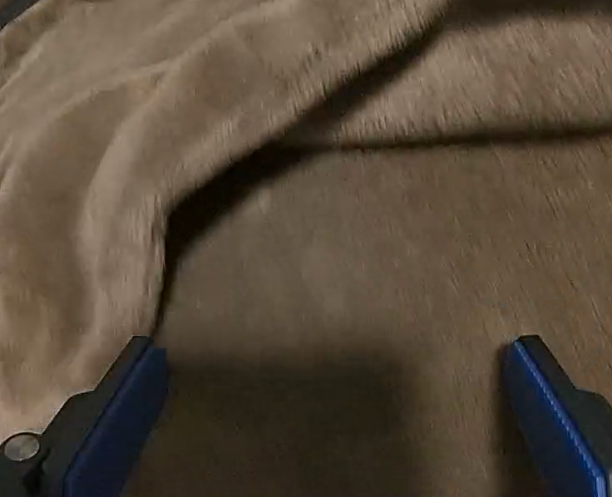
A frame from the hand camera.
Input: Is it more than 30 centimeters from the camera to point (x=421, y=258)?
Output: No.
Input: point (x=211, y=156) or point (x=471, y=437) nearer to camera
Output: Point (x=471, y=437).
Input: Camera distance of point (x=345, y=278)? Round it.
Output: 13 centimeters.
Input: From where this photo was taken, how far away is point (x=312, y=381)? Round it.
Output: 12 centimeters.
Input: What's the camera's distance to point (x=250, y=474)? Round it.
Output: 12 centimeters.
